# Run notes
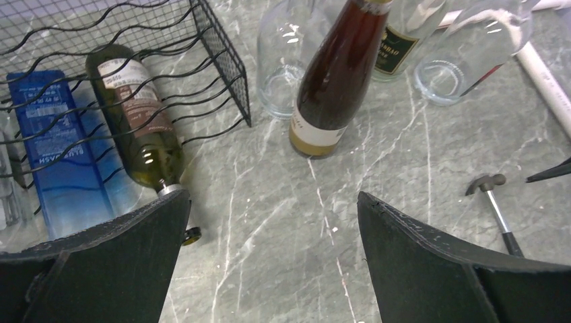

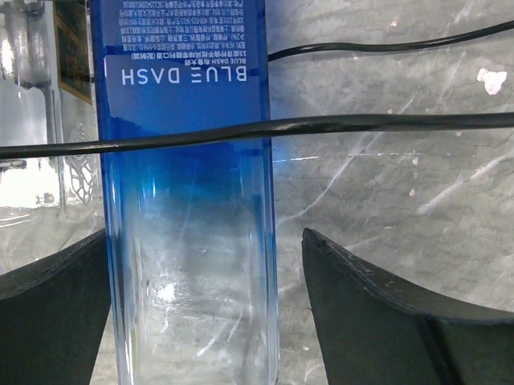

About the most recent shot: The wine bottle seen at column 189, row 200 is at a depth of 11.9 centimeters.
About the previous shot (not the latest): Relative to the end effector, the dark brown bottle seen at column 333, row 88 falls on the right.
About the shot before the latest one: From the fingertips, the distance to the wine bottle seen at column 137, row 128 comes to 25.4 centimeters.
